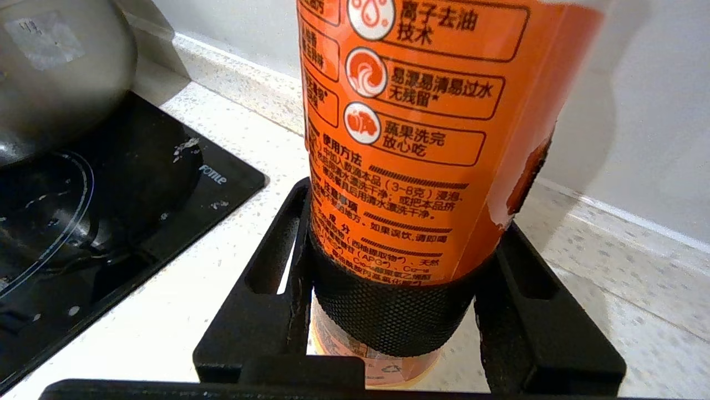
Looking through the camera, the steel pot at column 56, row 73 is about 29.1 centimeters away.
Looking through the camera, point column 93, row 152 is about 32.2 centimeters away.
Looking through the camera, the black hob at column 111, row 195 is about 28.3 centimeters away.
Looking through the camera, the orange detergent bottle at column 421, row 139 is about 5.3 centimeters away.
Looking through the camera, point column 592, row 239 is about 18.8 centimeters away.
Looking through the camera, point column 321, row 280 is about 8.7 centimeters away.
